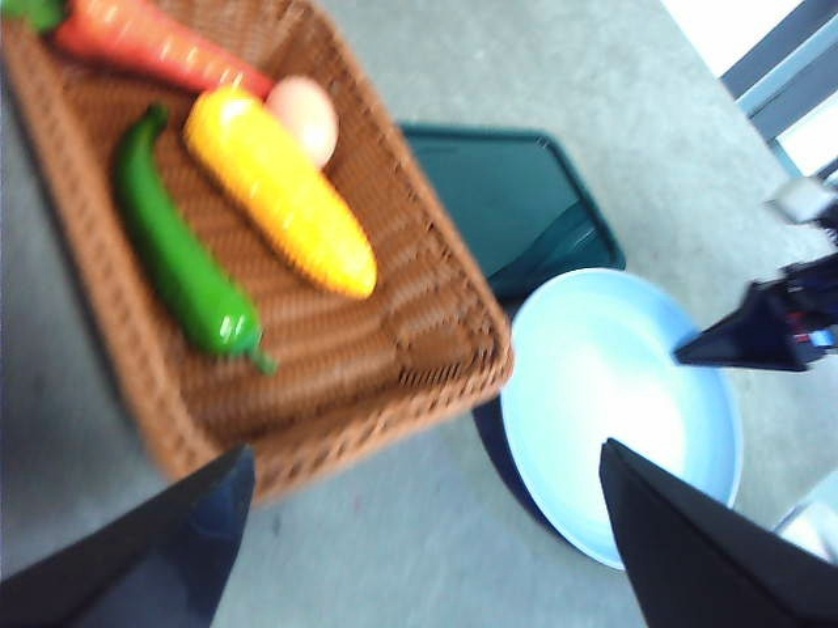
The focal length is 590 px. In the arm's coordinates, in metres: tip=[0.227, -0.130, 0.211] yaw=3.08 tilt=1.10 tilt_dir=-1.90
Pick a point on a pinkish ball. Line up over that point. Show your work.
Pinkish ball: pixel (304, 118)
Where the gripper would land: below the image
Error right in the image ≈ -0.024 m
Error up in the image ≈ 0.265 m
Image right, in the arm's axes = (cos(yaw), sin(yaw)) = (cos(3.08), sin(3.08)) = (-0.998, 0.062)
Image up, in the arm's axes = (-sin(yaw), cos(yaw)) = (-0.062, -0.998)
Move = error right × image right + error up × image up = -0.024 × (-0.998, 0.062) + 0.265 × (-0.062, -0.998) = (0.008, -0.266) m
Target = tip + move = (0.227, -0.130) + (0.008, -0.266) = (0.235, -0.396) m
Distance to move = √(0.008² + (-0.266)²) = 0.266 m
Lined up before moving (within 0.02 m)? 0.266 ≥ 0.02, so no
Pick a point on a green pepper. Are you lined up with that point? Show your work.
Green pepper: pixel (185, 249)
Where the gripper would land: below the image
Error right in the image ≈ -0.063 m
Error up in the image ≈ 0.149 m
Image right, in the arm's axes = (cos(yaw), sin(yaw)) = (cos(3.08), sin(3.08)) = (-0.998, 0.062)
Image up, in the arm's axes = (-sin(yaw), cos(yaw)) = (-0.062, -0.998)
Move = error right × image right + error up × image up = -0.063 × (-0.998, 0.062) + 0.149 × (-0.062, -0.998) = (0.054, -0.153) m
Target = tip + move = (0.227, -0.130) + (0.054, -0.153) = (0.281, -0.283) m
Distance to move = √(0.054² + (-0.153)²) = 0.162 m
Lined up (within 0.02 m)? 0.162 ≥ 0.02, so no
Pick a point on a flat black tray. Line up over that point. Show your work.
Flat black tray: pixel (517, 195)
Where the gripper would land: below the image
Error right in the image ≈ 0.174 m
Error up in the image ≈ 0.353 m
Image right, in the arm's axes = (cos(yaw), sin(yaw)) = (cos(3.08), sin(3.08)) = (-0.998, 0.062)
Image up, in the arm's axes = (-sin(yaw), cos(yaw)) = (-0.062, -0.998)
Move = error right × image right + error up × image up = 0.174 × (-0.998, 0.062) + 0.353 × (-0.062, -0.998) = (-0.196, -0.342) m
Target = tip + move = (0.227, -0.130) + (-0.196, -0.342) = (0.031, -0.472) m
Distance to move = √((-0.196)² + (-0.342)²) = 0.394 m
Lined up before moving (within 0.02 m)? 0.394 ≥ 0.02, so no
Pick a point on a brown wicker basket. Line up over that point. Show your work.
Brown wicker basket: pixel (440, 373)
Where the gripper would land: below the image
Error right in the image ≈ 0.084 m
Error up in the image ≈ 0.131 m
Image right, in the arm's axes = (cos(yaw), sin(yaw)) = (cos(3.08), sin(3.08)) = (-0.998, 0.062)
Image up, in the arm's axes = (-sin(yaw), cos(yaw)) = (-0.062, -0.998)
Move = error right × image right + error up × image up = 0.084 × (-0.998, 0.062) + 0.131 × (-0.062, -0.998) = (-0.092, -0.126) m
Target = tip + move = (0.227, -0.130) + (-0.092, -0.126) = (0.135, -0.256) m
Distance to move = √((-0.092)² + (-0.126)²) = 0.156 m
Lined up before moving (within 0.02 m)? 0.156 ≥ 0.02, so no
